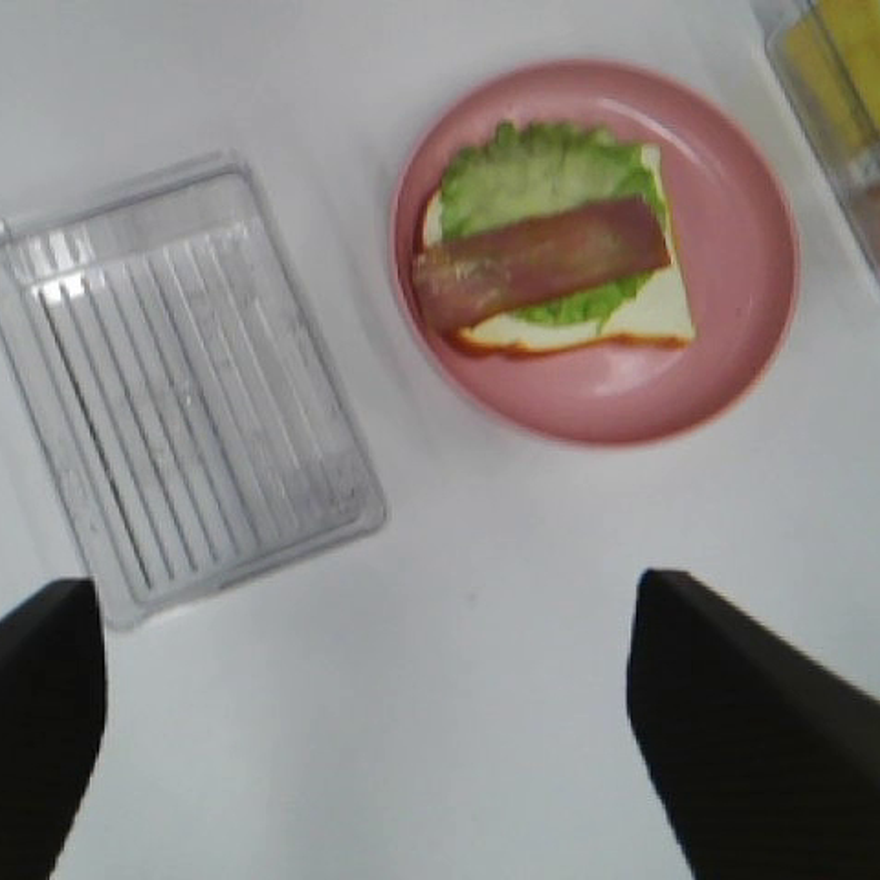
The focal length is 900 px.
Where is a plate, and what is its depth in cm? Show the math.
Position in the image: (736, 296)
Opposite edges: (393, 253), (796, 253)
Span in the image = 796 - 393 = 403 px
True span ≈ 20.3 cm
Depth = focal length × true span / span in the image = 900 × 20.3 / 403 = 45.3 cm
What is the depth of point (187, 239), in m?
0.466
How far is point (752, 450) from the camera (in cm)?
47.3
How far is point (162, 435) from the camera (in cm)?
44.7
